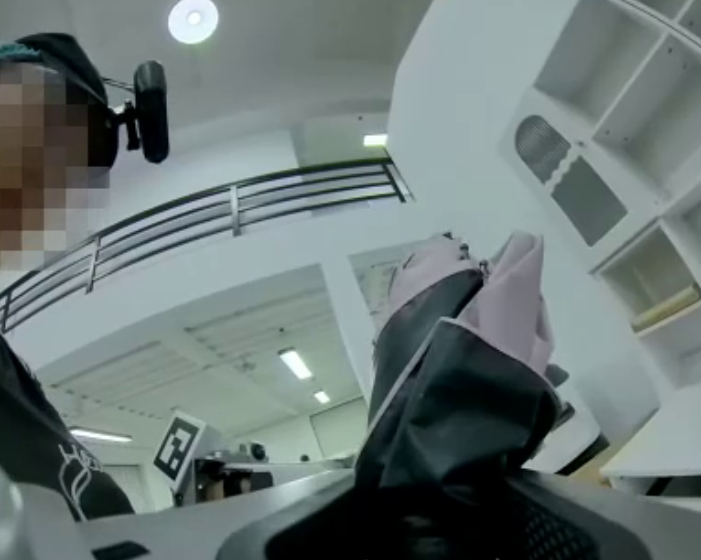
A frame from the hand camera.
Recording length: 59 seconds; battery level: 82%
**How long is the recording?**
59 seconds

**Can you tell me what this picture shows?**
A tilted upward view of a white room with a railed balcony, white shelves, a bundle of black and pale pink material in front, and a person with a blurred face at the left.

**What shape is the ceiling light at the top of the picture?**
Round, like a disc

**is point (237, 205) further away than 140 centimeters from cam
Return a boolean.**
true

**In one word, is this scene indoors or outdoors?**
Indoors

